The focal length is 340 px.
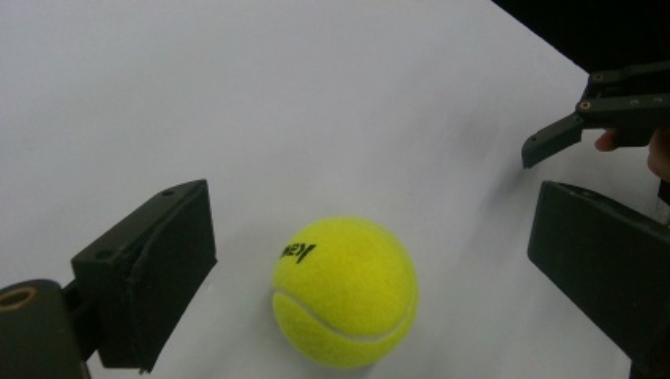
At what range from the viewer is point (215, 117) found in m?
0.216

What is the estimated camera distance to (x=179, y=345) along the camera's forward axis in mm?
160

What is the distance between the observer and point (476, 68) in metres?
0.312

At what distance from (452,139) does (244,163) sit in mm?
160

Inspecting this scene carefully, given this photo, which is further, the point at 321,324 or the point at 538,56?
the point at 538,56

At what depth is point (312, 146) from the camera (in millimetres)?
228

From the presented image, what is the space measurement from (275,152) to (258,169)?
0.056 ft

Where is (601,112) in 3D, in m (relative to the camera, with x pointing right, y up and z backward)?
(0.162, 0.047, -0.207)

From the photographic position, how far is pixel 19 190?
0.168 meters

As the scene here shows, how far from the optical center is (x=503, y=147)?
0.922ft

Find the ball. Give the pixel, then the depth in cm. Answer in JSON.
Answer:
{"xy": [345, 291], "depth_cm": 12.8}

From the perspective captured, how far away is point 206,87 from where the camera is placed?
222 millimetres

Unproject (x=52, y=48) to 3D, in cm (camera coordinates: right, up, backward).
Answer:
(-16.8, 8.4, -20.3)

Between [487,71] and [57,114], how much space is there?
32.7 centimetres

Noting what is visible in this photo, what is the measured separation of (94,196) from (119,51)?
99mm

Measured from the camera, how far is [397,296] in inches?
5.28

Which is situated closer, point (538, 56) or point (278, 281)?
point (278, 281)

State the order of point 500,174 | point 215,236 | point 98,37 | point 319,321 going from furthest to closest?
point 500,174 > point 98,37 > point 215,236 > point 319,321
